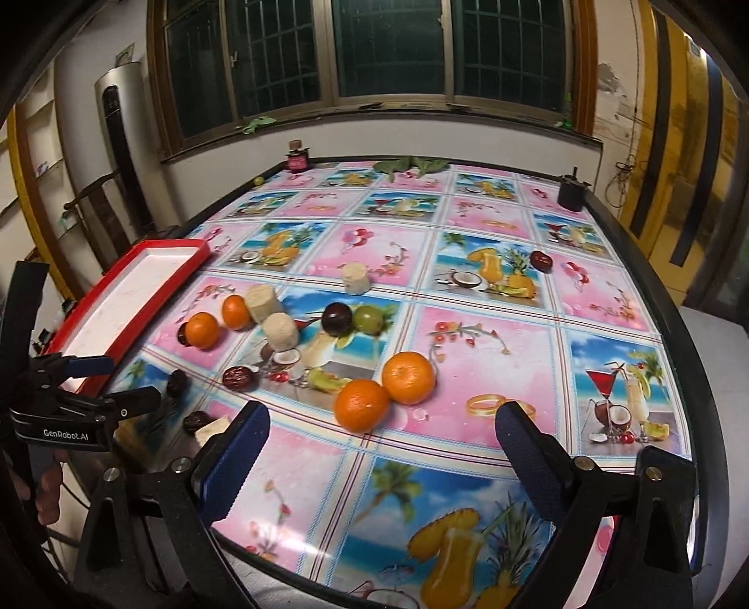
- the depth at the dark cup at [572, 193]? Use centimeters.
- That's 43.1 centimeters.
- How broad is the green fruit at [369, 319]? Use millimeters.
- 30 millimeters, roughly.
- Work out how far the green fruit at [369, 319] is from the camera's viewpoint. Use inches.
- Somewhere near 9.6 inches.
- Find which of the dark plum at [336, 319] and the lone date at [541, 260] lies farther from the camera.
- The lone date.
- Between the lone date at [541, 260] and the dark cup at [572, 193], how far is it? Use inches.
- Roughly 11.2 inches in a straight line.
